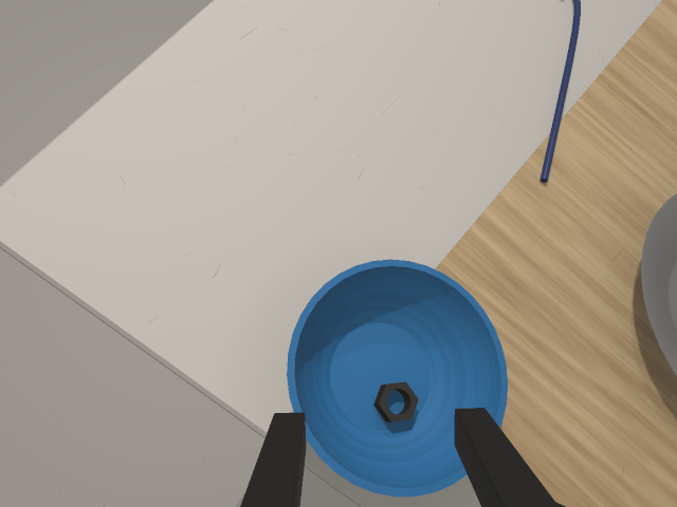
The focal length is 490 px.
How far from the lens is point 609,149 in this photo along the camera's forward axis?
0.304 metres

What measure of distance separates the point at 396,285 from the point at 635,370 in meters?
0.142

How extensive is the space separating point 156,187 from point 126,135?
0.031 m

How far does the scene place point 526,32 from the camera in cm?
32.3

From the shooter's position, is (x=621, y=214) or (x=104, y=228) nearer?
(x=104, y=228)

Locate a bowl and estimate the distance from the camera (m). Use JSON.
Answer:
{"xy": [394, 345], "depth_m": 0.231}

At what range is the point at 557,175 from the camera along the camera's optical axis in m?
0.289

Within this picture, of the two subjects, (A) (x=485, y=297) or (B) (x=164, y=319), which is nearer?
(B) (x=164, y=319)

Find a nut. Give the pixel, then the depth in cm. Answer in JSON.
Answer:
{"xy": [407, 397], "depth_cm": 21.9}

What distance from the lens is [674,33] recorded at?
0.352 meters

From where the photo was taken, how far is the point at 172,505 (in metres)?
0.757

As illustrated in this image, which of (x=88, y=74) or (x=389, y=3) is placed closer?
(x=389, y=3)

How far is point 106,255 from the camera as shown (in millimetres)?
221

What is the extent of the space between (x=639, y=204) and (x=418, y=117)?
14.4 cm

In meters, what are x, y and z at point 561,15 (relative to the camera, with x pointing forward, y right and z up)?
(0.335, 0.151, 0.162)

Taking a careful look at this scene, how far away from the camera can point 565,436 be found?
0.786ft

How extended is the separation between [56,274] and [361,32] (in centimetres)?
21.1

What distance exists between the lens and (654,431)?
25.1cm

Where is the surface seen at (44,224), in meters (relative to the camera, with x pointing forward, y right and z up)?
(0.220, -0.131, 0.013)
